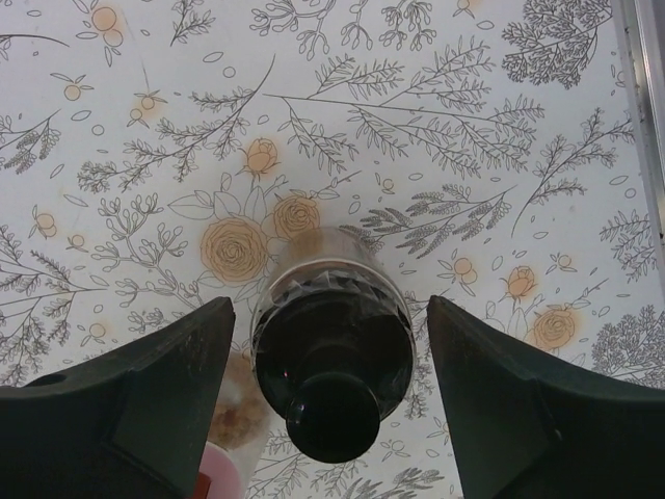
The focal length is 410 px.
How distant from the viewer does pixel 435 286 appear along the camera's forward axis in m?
0.247

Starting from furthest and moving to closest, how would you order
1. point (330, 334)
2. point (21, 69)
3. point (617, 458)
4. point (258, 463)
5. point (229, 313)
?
point (258, 463) → point (21, 69) → point (229, 313) → point (330, 334) → point (617, 458)

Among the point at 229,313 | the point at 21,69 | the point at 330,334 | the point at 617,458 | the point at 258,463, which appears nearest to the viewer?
the point at 617,458

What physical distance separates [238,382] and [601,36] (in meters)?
0.289

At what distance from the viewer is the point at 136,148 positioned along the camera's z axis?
225mm

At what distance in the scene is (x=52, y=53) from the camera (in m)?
0.214

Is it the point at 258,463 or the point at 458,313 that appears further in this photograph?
the point at 258,463

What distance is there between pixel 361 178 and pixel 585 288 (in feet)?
0.514

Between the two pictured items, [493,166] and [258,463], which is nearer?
[493,166]

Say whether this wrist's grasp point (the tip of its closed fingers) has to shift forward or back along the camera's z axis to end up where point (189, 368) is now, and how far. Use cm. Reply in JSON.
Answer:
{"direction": "back", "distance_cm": 4.5}

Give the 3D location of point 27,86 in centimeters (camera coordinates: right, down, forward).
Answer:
(-16.4, -9.0, 21.7)

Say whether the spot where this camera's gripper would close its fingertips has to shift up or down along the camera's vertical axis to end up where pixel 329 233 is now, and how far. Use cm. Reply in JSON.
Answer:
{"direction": "up", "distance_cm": 3.1}

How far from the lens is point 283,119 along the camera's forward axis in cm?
22.5

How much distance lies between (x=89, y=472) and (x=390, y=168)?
0.659 ft

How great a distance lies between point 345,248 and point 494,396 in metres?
0.101

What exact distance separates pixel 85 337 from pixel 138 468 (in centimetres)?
19.9

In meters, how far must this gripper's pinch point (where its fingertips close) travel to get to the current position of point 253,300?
0.105

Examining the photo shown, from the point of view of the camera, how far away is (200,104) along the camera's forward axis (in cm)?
22.2

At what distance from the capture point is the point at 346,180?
0.765ft

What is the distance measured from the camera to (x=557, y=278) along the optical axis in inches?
9.84

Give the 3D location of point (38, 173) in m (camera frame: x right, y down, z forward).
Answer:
(-0.164, -0.045, 0.225)

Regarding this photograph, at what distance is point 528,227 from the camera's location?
0.243 meters

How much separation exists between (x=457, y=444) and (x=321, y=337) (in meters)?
0.049

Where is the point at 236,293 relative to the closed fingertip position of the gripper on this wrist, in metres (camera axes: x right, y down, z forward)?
(-0.056, 0.004, 0.093)

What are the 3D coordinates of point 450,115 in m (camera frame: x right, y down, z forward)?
(0.066, -0.078, 0.229)

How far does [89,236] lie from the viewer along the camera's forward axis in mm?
232
